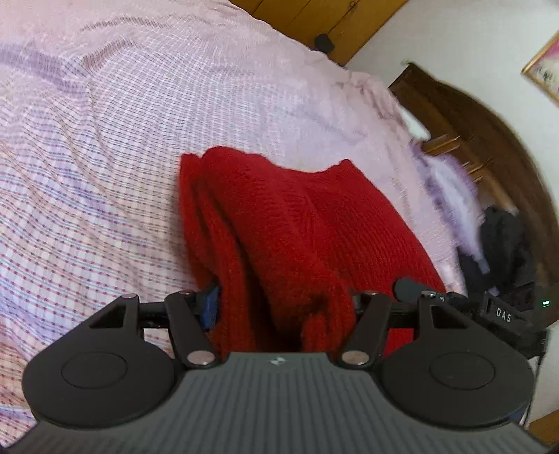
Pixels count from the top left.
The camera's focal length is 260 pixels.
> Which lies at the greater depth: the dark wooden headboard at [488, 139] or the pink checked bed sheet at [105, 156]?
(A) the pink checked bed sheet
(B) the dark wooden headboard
B
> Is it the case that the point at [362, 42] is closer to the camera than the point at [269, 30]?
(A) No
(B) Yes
A
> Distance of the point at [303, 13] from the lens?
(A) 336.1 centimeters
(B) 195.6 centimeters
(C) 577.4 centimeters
B
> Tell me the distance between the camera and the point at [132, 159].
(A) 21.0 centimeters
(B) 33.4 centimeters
A
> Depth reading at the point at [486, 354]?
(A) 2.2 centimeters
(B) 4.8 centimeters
B
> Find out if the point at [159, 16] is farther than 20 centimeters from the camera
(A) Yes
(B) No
A
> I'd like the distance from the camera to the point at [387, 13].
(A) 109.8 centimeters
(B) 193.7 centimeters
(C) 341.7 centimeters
B
